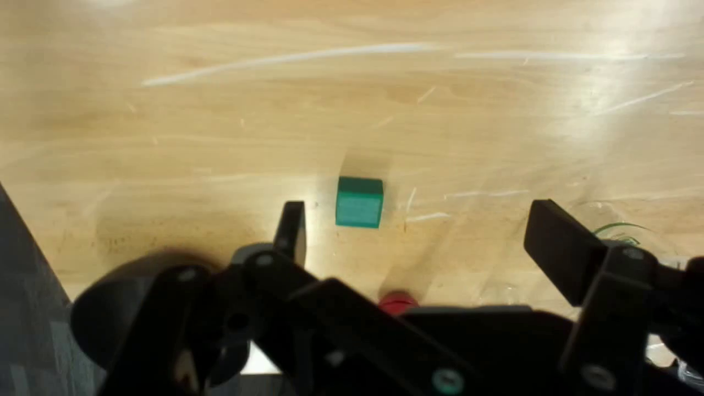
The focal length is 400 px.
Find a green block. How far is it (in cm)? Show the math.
Pixel: (359, 208)
Edges: (357, 227), (361, 177)
Size in pixels = √((361 − 357)² + (227 − 177)²) = 50 px
True size ≈ 4.4 cm
Distance = focal length × true size ÷ size in pixels = 400 × 4.4 ÷ 50 = 35.2 cm
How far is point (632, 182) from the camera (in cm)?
36.1
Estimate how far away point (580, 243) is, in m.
0.129
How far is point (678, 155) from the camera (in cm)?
34.7
